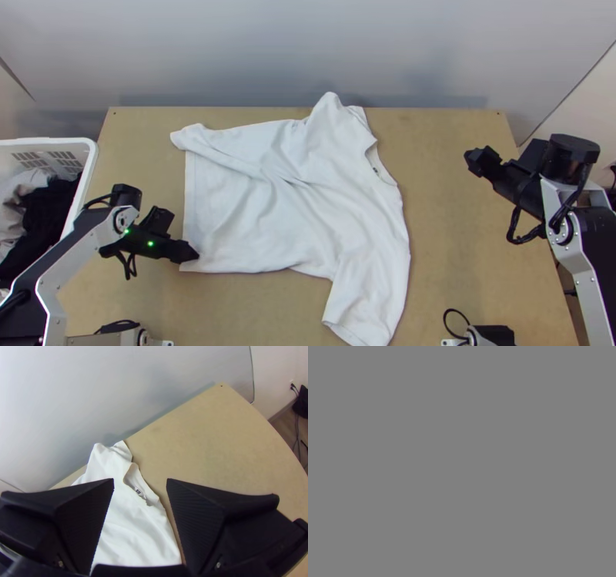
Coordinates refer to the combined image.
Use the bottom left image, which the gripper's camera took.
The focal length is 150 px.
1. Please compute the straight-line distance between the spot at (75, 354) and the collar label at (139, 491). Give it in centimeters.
Around 48.5 centimeters.
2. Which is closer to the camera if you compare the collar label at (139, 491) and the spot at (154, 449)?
I'd say the collar label at (139, 491).
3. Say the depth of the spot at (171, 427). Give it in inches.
About 18.6 inches from the camera.
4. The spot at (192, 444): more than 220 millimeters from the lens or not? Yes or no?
Yes
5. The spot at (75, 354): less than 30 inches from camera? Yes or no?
Yes
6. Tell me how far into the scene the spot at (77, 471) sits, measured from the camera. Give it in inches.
Approximately 24.4 inches.
